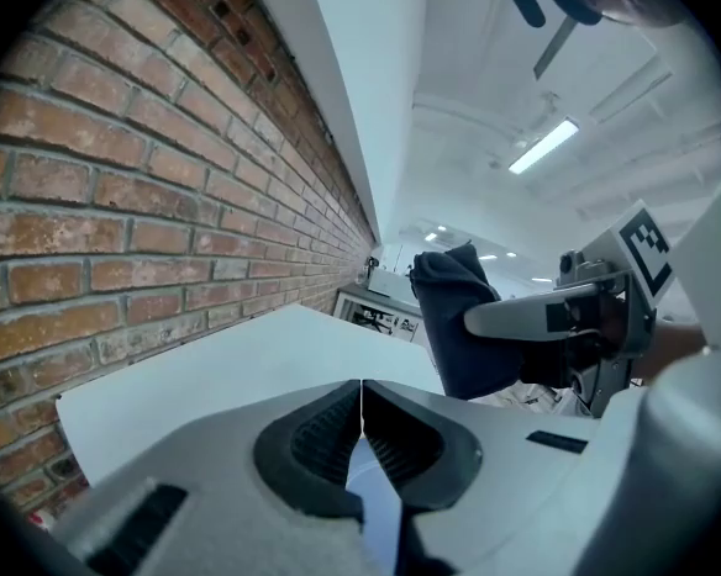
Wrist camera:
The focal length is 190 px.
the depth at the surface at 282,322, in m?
0.586 m.

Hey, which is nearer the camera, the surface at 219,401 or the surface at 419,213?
It's the surface at 219,401.

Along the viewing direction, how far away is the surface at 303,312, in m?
0.737 m, roughly.

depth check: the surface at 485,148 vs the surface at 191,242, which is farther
The surface at 485,148 sits farther back.

